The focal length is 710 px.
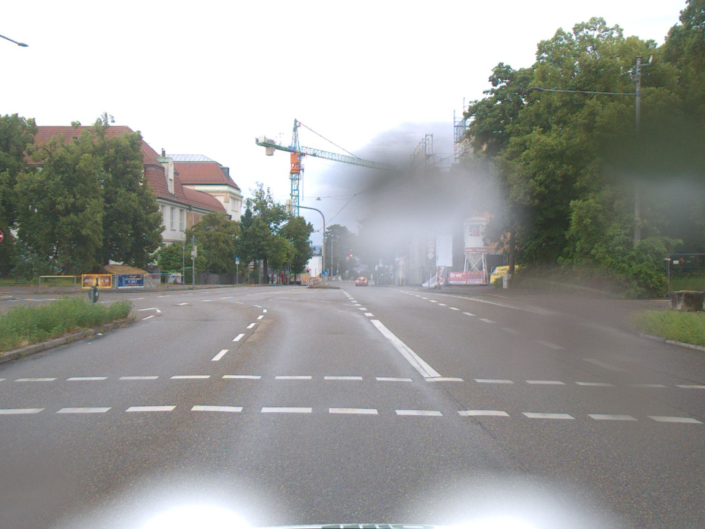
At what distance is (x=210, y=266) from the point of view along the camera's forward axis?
255 feet

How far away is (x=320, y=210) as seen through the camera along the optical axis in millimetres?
54177

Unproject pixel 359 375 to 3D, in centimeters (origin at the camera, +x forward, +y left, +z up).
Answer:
(996, -10, -148)

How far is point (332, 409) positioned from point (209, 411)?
1.29 m

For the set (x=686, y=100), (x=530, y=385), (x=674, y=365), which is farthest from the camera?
(x=686, y=100)

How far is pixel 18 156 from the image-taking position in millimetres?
58931

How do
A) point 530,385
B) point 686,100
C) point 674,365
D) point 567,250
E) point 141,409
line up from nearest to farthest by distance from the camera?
point 141,409 → point 530,385 → point 674,365 → point 686,100 → point 567,250

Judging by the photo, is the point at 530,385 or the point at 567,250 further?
the point at 567,250

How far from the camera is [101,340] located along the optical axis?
15028 mm

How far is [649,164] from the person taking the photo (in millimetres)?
36954

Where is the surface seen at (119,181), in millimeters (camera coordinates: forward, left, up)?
(58268, 19222, 6479)

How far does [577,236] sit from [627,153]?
16.6ft

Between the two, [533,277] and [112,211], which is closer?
[533,277]

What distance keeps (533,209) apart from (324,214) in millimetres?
19282

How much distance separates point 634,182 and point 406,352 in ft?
87.7

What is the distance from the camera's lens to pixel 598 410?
7920 mm

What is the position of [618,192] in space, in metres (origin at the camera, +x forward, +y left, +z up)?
(35.77, -13.31, 3.42)

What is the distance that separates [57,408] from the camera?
748 cm

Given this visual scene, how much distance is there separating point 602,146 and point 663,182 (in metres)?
5.20

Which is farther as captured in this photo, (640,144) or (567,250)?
(567,250)

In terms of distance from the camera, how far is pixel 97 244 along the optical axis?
50579mm

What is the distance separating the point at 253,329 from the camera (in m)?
16.8

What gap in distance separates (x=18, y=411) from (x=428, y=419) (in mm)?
4294
